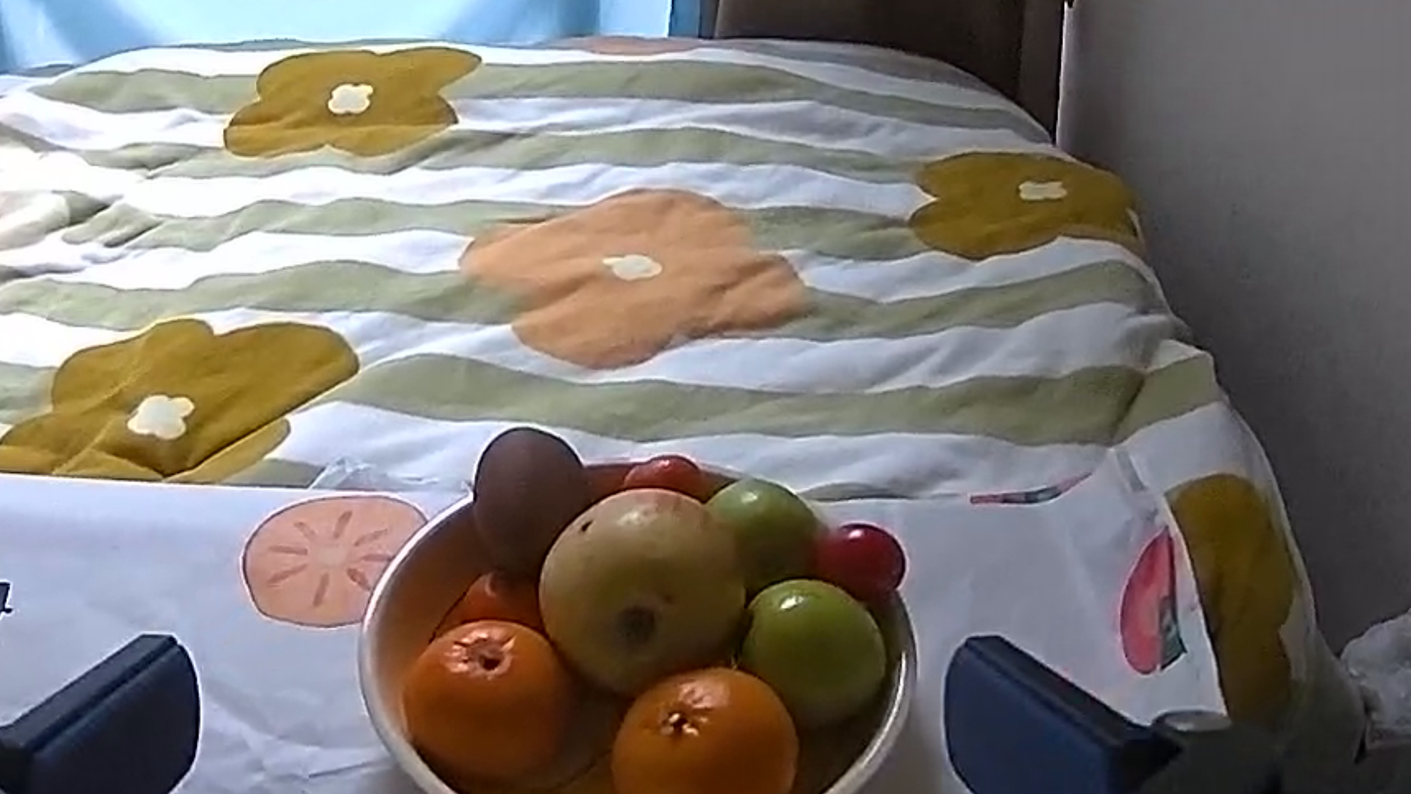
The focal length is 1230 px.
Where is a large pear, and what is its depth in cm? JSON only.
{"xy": [641, 592], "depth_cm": 40.6}
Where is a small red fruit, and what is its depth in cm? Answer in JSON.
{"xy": [868, 559], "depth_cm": 43.9}
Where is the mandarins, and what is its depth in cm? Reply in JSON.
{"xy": [490, 702], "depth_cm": 39.7}
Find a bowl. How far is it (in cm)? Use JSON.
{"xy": [884, 732], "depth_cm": 39.5}
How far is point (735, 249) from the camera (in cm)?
108.9
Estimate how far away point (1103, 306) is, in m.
0.94
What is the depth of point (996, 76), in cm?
158.3
